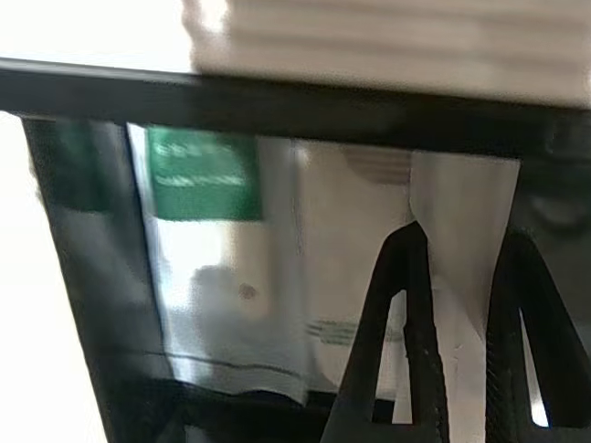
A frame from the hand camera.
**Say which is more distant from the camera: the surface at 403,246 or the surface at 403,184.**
surface at 403,184

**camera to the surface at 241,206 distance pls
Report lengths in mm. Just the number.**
155

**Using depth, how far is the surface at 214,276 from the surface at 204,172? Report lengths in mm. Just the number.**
30

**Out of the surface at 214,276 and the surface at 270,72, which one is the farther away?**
surface at 214,276

